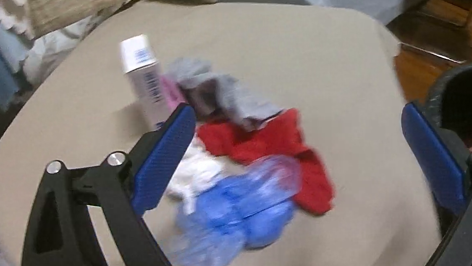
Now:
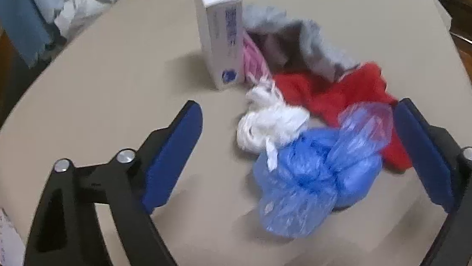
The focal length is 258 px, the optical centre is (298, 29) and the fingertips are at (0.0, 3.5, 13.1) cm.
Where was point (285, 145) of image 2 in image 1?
[202, 192]
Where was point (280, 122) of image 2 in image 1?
[197, 173]
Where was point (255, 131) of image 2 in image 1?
[177, 179]
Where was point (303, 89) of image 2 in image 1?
[224, 138]
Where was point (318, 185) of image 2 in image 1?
[229, 228]
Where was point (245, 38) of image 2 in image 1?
[173, 92]
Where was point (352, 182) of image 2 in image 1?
[260, 226]
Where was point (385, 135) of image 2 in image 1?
[294, 184]
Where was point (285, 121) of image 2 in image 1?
[200, 171]
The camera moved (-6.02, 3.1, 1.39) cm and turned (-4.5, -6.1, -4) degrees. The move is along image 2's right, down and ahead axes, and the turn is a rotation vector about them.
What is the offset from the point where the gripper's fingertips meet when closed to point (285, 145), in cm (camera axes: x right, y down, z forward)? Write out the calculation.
Same point in image 1: (202, 192)
Lens distortion: too large to triangulate
Depth by eye ≈ 17.7 cm
Right of the camera ≈ -0.9 cm
Down from the camera ≈ 8.5 cm
Offset = (right, down, depth) − fingertips = (-0.9, 8.5, 17.7) − (0.0, 3.5, 13.1) = (-0.9, 5.0, 4.6) cm
Between the fingers? no
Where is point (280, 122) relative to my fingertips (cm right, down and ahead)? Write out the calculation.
Same point in image 1: (197, 173)
Lens distortion: too large to triangulate
Depth by eye ≈ 18.2 cm
Right of the camera ≈ -1.3 cm
Down from the camera ≈ 6.9 cm
Offset = (right, down, depth) − fingertips = (-1.3, 6.9, 18.2) − (0.0, 3.5, 13.1) = (-1.3, 3.4, 5.1) cm
Between the fingers? no
